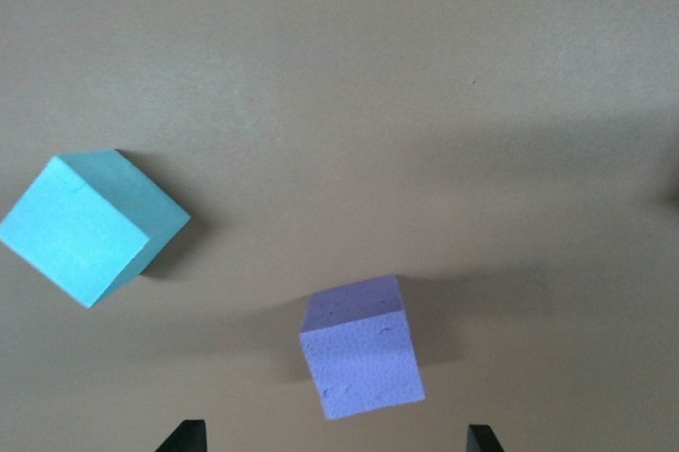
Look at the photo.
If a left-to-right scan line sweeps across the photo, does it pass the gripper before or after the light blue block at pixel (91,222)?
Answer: after
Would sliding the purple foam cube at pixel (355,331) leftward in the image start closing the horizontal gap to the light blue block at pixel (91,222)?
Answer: yes
